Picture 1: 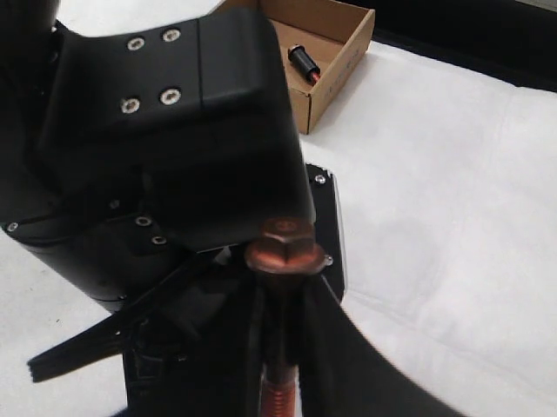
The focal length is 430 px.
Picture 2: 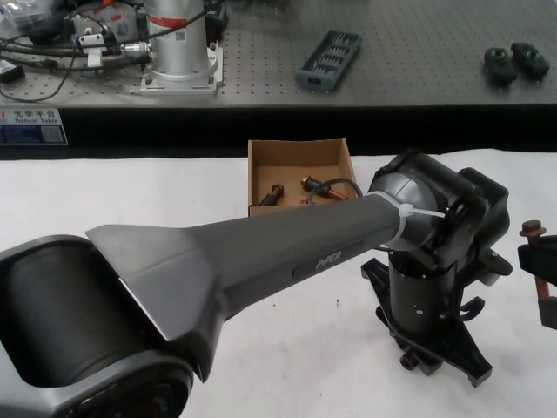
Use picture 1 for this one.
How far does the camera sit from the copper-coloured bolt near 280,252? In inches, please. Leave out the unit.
3.9
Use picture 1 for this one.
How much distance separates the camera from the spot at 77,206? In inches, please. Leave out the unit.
4.3
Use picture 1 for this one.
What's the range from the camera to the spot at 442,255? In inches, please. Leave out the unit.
13.2
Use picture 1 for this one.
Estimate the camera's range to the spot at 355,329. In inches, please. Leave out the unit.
3.4
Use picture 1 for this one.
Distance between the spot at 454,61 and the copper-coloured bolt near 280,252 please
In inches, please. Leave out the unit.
18.1
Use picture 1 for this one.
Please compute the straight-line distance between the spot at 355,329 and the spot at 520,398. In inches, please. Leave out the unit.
10.2
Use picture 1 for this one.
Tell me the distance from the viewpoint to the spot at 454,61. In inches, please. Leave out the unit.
19.0
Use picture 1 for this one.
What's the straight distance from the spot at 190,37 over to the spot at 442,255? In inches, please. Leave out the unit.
11.2
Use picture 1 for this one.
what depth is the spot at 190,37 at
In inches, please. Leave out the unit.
4.3
